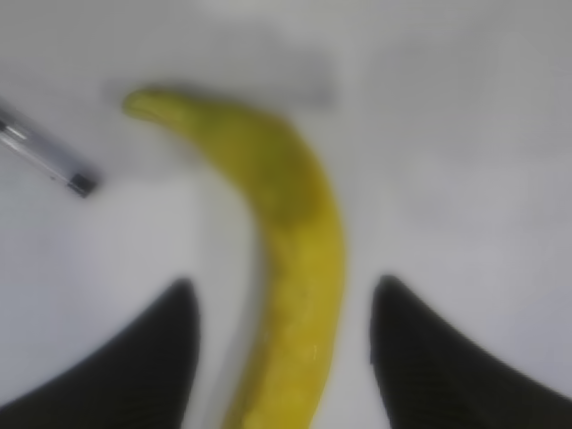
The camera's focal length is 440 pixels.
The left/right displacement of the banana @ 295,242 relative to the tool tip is 5 millimetres right.
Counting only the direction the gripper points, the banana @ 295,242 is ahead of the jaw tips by 46 millimetres.
